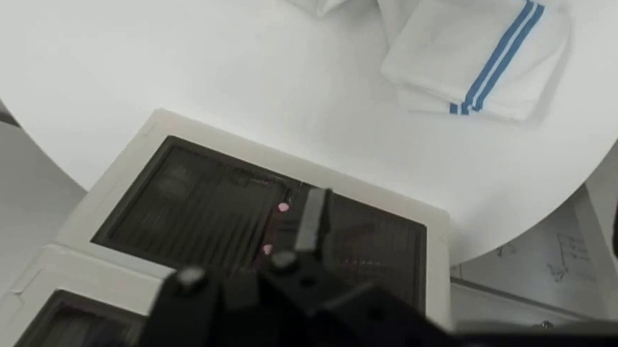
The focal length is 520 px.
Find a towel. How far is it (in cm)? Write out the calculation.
Pixel: (478, 40)
Opposite edges: (387, 36), (567, 36)
Apparent span = 567 − 387 = 180 px
True span ≈ 20.7 cm
Depth = focal length × true span ÷ apparent span = 520 × 20.7 ÷ 180 = 59.8 cm
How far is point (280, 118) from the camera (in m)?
0.743
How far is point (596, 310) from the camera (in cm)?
115.4
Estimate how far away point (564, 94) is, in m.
0.647
